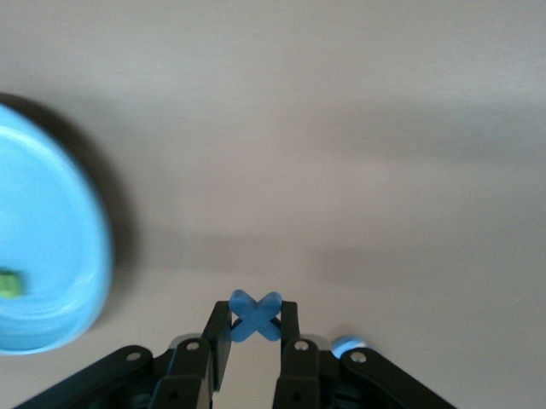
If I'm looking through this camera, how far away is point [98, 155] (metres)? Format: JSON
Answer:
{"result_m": 0.225}
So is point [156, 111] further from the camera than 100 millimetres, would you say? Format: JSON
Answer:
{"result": true}
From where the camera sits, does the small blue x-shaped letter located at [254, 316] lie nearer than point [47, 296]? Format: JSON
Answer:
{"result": true}
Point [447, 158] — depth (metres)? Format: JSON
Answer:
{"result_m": 0.200}
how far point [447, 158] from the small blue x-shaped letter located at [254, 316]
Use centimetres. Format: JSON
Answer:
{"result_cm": 14.7}
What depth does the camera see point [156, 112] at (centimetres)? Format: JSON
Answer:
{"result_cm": 21.3}
